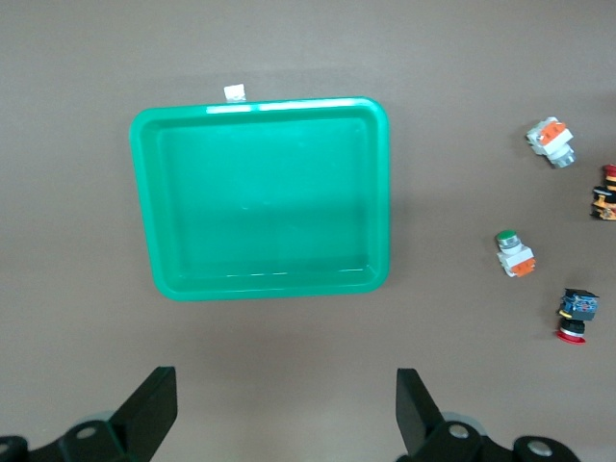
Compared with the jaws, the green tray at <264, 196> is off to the left.
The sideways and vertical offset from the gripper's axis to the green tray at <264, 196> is 5.6 centimeters to the left and 8.4 centimeters up.
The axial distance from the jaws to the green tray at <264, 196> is 36.7 centimeters.
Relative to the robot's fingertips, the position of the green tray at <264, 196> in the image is higher.
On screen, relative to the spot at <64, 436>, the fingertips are higher.
